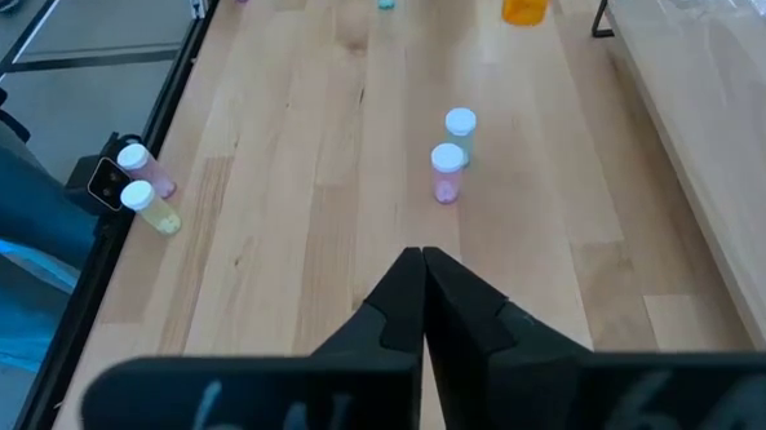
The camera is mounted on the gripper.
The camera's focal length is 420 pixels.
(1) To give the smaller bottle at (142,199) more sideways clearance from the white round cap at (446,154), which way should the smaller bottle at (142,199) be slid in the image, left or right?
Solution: left
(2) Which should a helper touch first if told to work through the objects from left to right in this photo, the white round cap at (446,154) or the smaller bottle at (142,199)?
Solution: the smaller bottle
